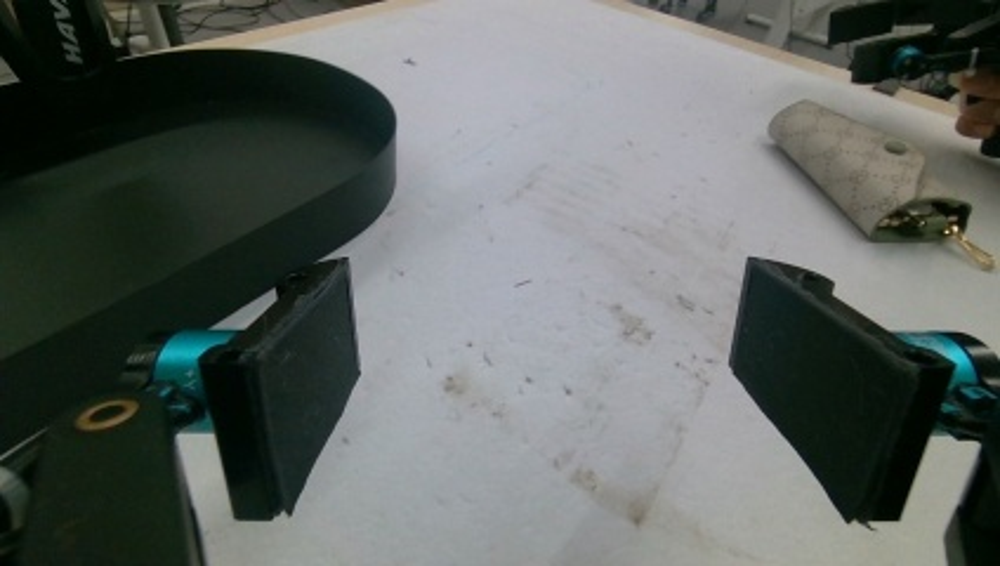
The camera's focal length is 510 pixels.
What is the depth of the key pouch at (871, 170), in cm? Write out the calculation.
Actual span ≈ 11.1 cm
Edge pixels: (802, 102), (939, 238)
Apparent span = √((939 - 802)² + (238 - 102)²) = 193 px
Depth = focal length · actual span / apparent span = 510 · 11.1 / 193 = 29.3 cm
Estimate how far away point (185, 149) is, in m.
0.257
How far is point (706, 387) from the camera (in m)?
0.188
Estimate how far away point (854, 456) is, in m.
0.073
